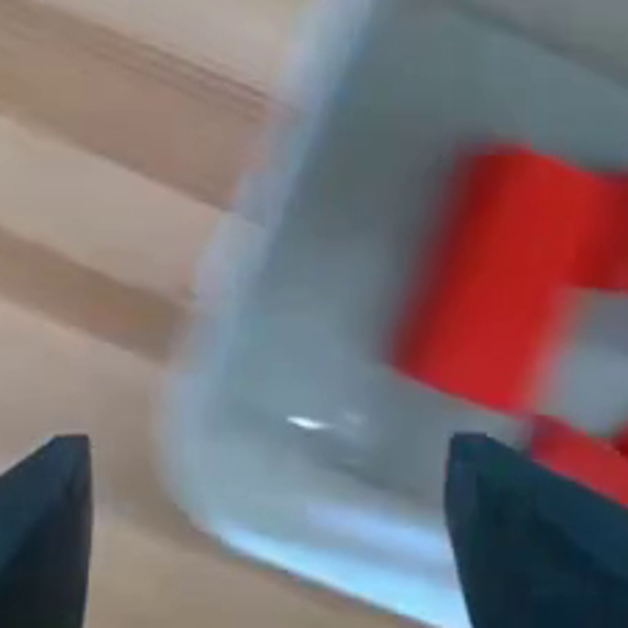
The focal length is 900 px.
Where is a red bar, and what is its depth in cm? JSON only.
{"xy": [493, 300], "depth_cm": 21.8}
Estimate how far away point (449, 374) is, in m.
0.219
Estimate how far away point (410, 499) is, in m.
0.255
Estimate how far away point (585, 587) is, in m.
0.074
